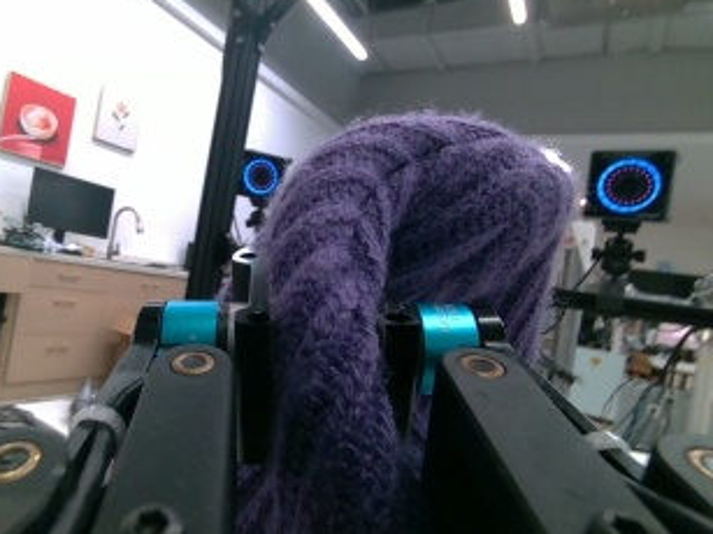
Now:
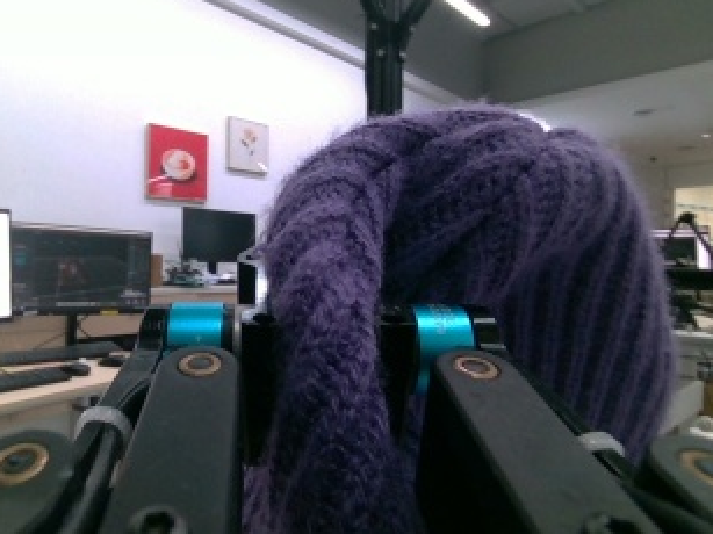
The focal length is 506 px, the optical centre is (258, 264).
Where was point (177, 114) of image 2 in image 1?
[44, 71]
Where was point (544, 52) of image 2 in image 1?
[409, 97]
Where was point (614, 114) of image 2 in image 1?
hidden
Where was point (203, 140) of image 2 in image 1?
[70, 103]
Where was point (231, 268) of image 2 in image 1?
[80, 240]
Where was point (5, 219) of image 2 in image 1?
out of view
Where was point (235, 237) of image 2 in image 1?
[92, 210]
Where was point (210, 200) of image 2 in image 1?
[68, 166]
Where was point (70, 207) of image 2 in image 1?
out of view
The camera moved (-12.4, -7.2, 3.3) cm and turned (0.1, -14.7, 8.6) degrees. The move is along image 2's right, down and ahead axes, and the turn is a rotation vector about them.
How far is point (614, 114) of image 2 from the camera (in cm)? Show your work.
Match in image 1: hidden, so can't triangulate
Depth by eye ≈ 585.9 cm
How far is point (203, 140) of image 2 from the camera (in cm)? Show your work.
Match in image 1: (70, 103)
Lens distortion: small
Corrected for the turn = (70, 103) rotated by (-0.1, 14.7, -8.6) degrees = (187, 133)
Parallax in x = 187 - 203 = -16 px
Pixels from centre = 187 - 258 = -71 px
Depth = (focal length × move right - pixels from centre × move ahead) / parallax = (506 × (-12.4) - (-71) × 3.3) / (-16) = (-6274.4 - (-234.3)) / (-16) = -6040.1 / (-16) = 377.5 cm
